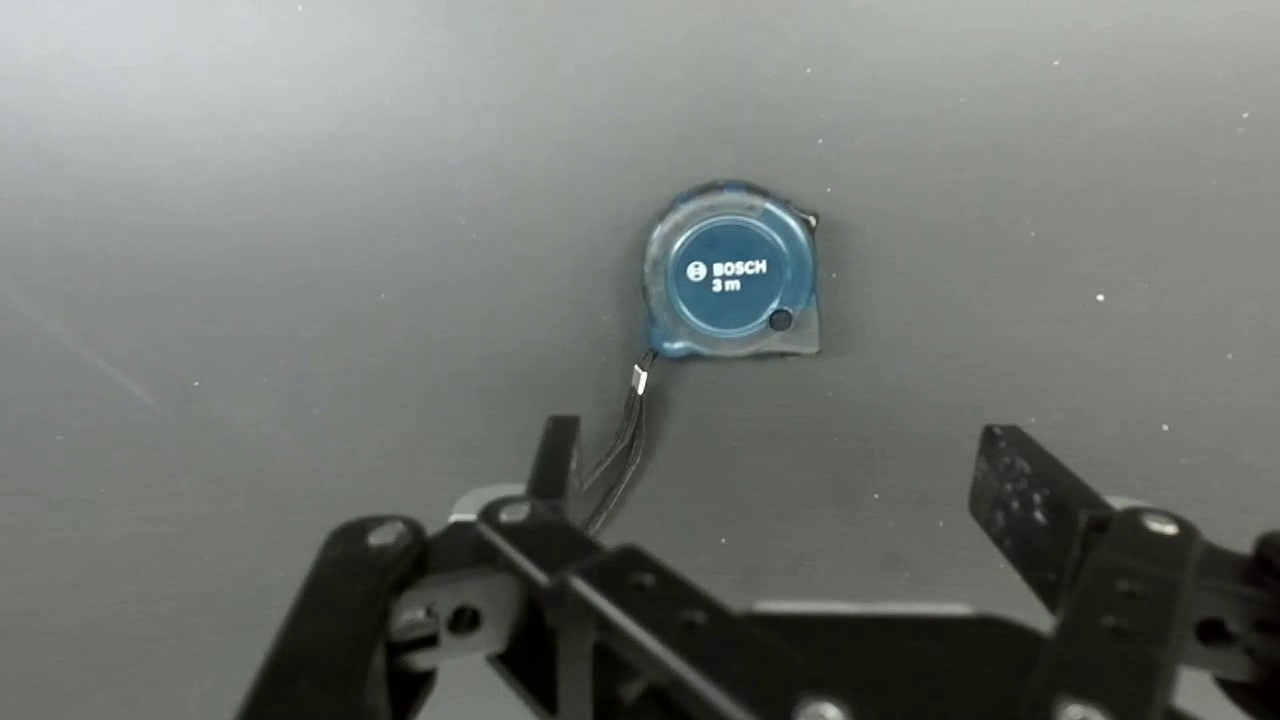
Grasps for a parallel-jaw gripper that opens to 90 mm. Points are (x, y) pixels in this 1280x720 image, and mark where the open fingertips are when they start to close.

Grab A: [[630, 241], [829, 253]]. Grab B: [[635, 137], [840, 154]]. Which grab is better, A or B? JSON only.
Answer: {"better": "A", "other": "slips"}

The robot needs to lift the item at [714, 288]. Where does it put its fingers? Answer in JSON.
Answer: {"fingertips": [[619, 271], [837, 259]]}

